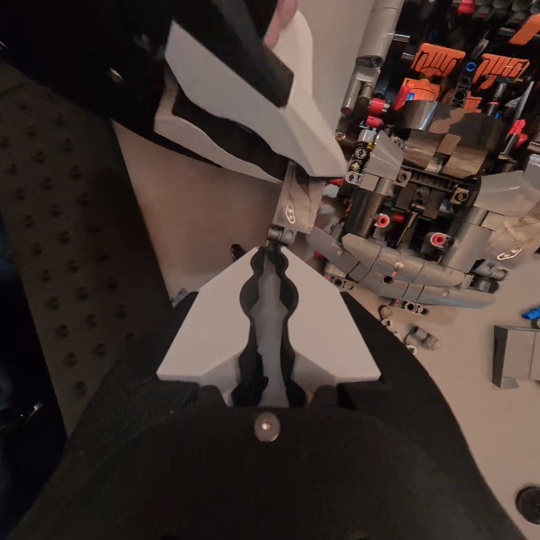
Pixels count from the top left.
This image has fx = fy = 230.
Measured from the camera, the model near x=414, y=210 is 0.131 m away.
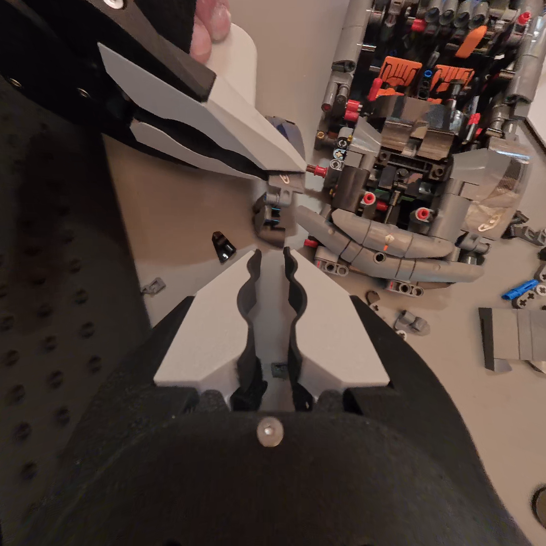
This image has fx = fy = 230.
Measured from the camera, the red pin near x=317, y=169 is 0.160 m away.
